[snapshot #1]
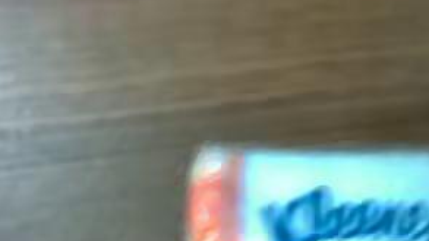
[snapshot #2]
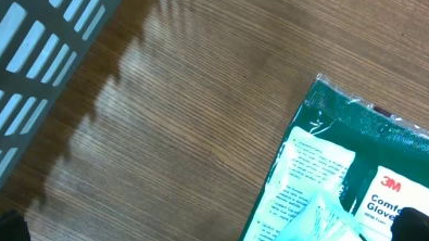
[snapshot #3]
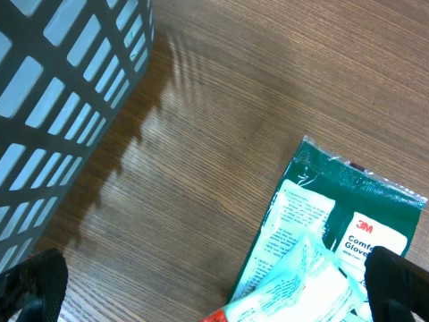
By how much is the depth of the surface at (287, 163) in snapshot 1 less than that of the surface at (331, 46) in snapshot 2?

205 millimeters

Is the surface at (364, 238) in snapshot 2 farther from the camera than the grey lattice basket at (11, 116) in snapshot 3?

yes

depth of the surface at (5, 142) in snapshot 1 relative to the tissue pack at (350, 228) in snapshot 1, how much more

111 millimeters

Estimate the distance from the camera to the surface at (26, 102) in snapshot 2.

197 millimeters

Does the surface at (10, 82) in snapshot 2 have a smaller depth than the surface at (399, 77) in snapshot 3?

yes

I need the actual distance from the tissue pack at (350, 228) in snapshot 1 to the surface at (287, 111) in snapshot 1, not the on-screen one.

102 millimeters

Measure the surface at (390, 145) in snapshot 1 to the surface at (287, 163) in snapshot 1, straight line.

101 millimeters

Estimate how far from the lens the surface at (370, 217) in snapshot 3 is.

268 millimeters

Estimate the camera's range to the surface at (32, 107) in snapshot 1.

186 millimeters

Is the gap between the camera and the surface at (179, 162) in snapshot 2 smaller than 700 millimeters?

yes

